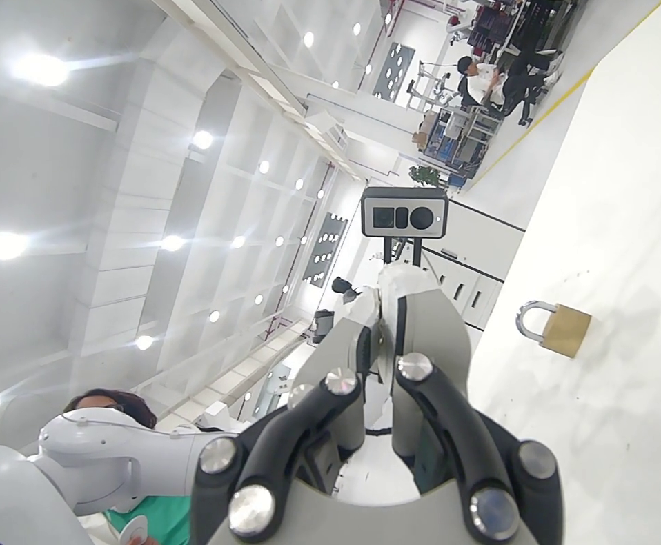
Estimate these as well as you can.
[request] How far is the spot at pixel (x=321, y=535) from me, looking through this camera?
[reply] about 6.0 cm
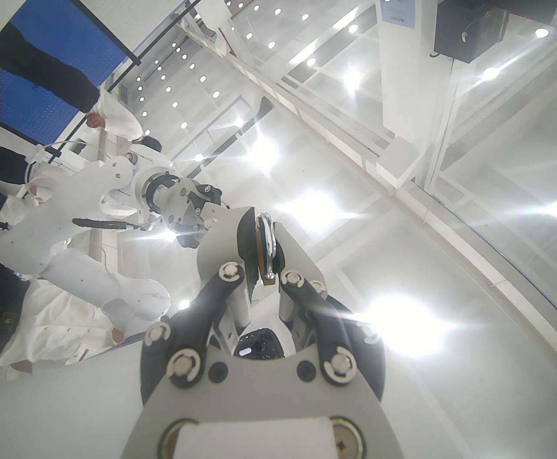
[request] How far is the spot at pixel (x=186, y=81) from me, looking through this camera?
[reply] about 1026.2 cm
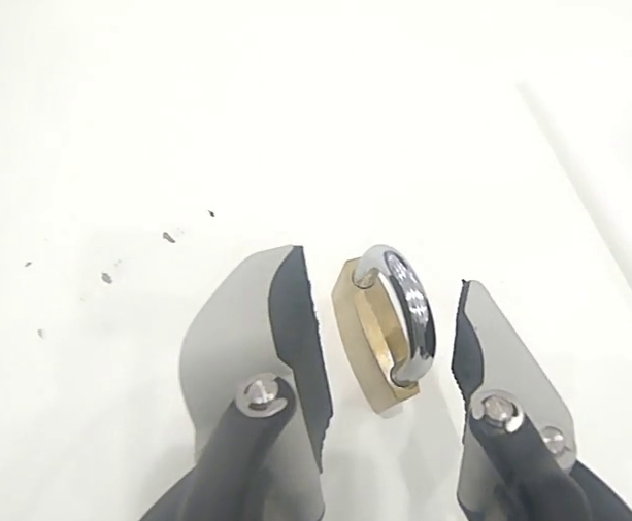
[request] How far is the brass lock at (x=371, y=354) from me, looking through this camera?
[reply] about 14.8 cm
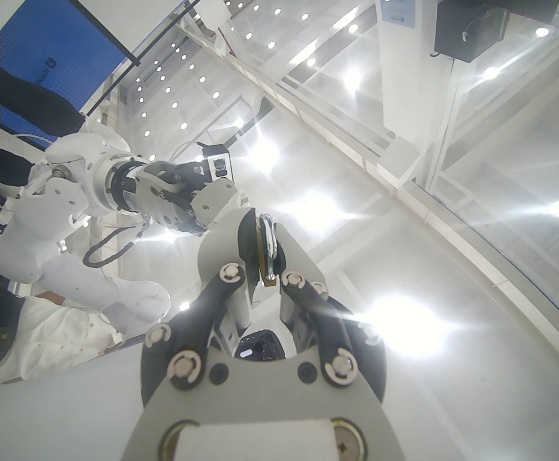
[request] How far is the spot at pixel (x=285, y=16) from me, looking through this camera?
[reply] about 894.8 cm
